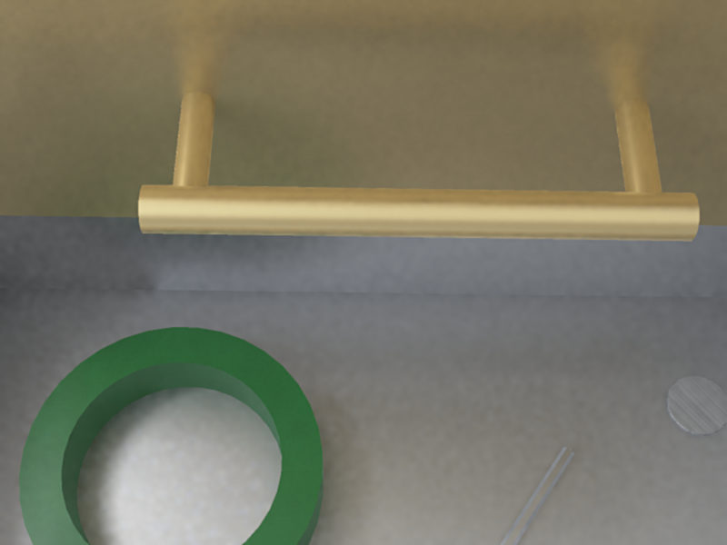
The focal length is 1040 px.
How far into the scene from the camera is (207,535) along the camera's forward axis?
37.2 centimetres

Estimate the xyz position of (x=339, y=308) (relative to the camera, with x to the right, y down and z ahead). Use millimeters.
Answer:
(-10, 14, 416)

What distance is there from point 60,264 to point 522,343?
18.3cm

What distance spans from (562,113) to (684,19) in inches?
1.52

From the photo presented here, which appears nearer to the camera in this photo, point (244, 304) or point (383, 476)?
point (383, 476)

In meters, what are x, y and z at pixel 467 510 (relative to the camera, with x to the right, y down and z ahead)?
(0.038, 0.087, 0.378)

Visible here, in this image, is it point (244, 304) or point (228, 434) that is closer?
point (228, 434)

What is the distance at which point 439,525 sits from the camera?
37.5cm

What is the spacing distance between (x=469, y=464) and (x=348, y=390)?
0.177ft

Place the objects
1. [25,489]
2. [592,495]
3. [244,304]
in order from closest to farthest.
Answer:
[25,489], [592,495], [244,304]

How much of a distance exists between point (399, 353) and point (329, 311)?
33 millimetres

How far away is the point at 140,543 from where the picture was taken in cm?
37.0

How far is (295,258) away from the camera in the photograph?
1.294ft

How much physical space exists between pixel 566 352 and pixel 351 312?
0.09m

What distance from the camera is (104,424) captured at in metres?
0.39

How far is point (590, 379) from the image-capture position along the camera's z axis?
40.4 cm

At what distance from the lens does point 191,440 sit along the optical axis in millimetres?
389

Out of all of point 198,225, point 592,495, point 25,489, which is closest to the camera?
point 198,225

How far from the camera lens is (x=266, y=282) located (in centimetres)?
41.2

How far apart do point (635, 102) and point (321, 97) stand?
74 mm

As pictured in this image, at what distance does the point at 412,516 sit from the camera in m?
0.38

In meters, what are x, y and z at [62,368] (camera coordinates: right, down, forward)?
(-0.117, 0.037, 0.401)
